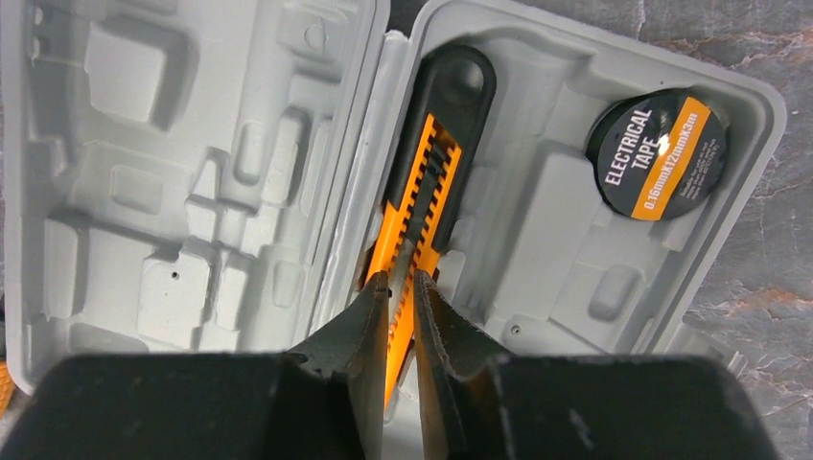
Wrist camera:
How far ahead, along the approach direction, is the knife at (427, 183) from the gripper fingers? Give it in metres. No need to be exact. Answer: About 0.02 metres.
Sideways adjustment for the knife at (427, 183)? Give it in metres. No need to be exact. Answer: Right by 0.01 metres.
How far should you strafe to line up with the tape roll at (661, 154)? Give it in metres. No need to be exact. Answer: Right by 0.09 metres.
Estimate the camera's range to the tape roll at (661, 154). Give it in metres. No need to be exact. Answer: About 0.14 metres.
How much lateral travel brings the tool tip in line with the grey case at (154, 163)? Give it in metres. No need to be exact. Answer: Left by 0.10 metres.
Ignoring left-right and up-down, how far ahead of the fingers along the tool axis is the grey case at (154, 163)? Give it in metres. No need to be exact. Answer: About 0.04 metres.
